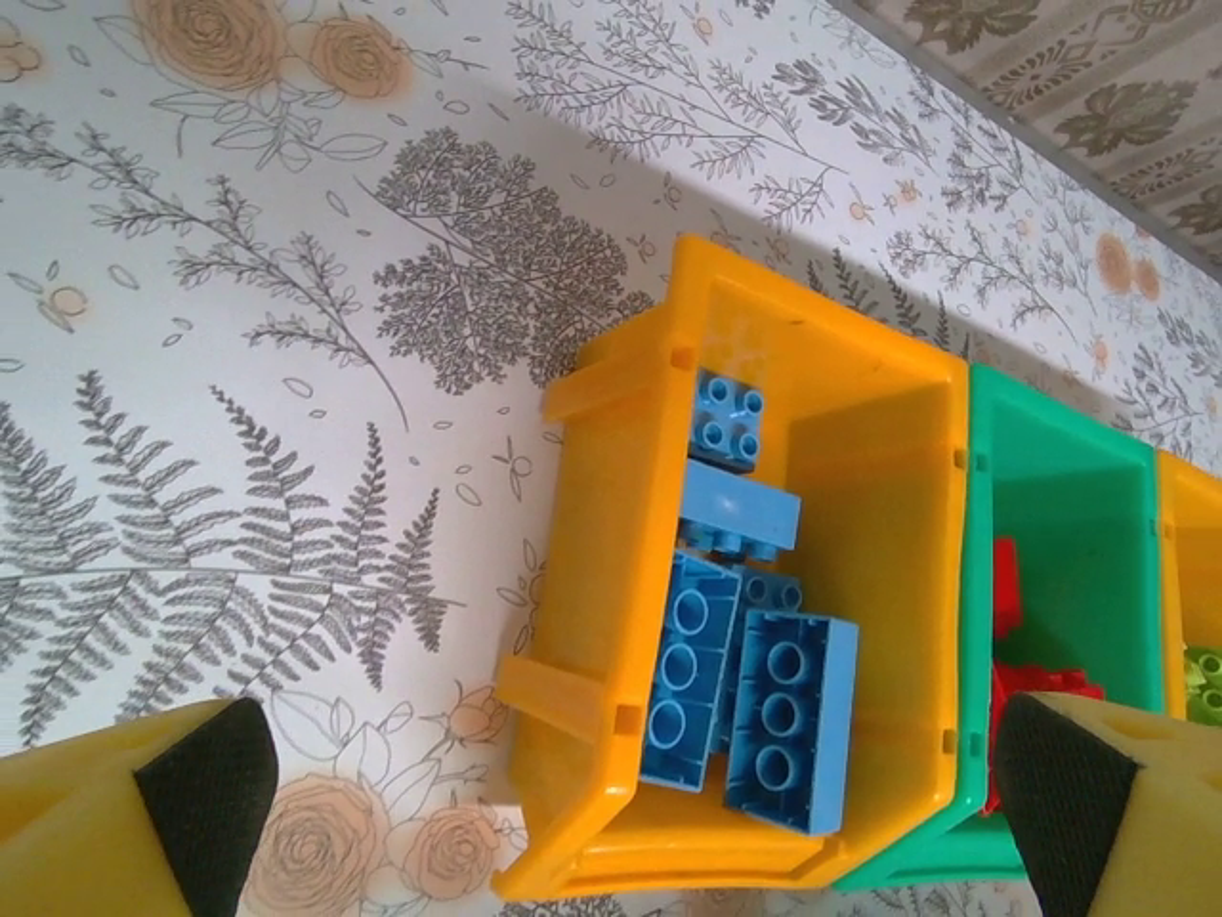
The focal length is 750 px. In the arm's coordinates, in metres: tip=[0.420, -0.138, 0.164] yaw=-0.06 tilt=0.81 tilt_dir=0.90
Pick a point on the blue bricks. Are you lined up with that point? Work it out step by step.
Blue bricks: at (745, 669)
Going straight down, the gripper lands at: (369, 659)
Offset right in the picture ≈ 0.113 m
Offset up in the picture ≈ -0.007 m
Picture right, in the arm's axes = (cos(yaw), sin(yaw)) = (cos(-0.06), sin(-0.06)) = (0.998, -0.060)
Picture up, in the arm's axes = (-sin(yaw), cos(yaw)) = (0.060, 0.998)
Move = offset right × picture right + offset up × picture up = 0.113 × (0.998, -0.060) + (-0.007) × (0.060, 0.998) = (0.112, -0.014) m
Goal = tip + move = (0.420, -0.138) + (0.112, -0.014) = (0.532, -0.152) m
Length of the move = √(0.112² + (-0.014)²) = 0.113 m
Lined up (within 0.02 m)? 0.113 ≥ 0.02, so no
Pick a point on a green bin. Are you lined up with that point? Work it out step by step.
Green bin: at (1070, 518)
Going straight down, the gripper lands at: (369, 659)
Offset right in the picture ≈ 0.270 m
Offset up in the picture ≈ 0.047 m
Picture right, in the arm's axes = (cos(yaw), sin(yaw)) = (cos(-0.06), sin(-0.06)) = (0.998, -0.060)
Picture up, in the arm's axes = (-sin(yaw), cos(yaw)) = (0.060, 0.998)
Move = offset right × picture right + offset up × picture up = 0.270 × (0.998, -0.060) + 0.047 × (0.060, 0.998) = (0.272, 0.031) m
Goal = tip + move = (0.420, -0.138) + (0.272, 0.031) = (0.692, -0.107) m
Length of the move = √(0.272² + 0.031²) = 0.274 m
Lined up (within 0.02 m)? 0.274 ≥ 0.02, so no
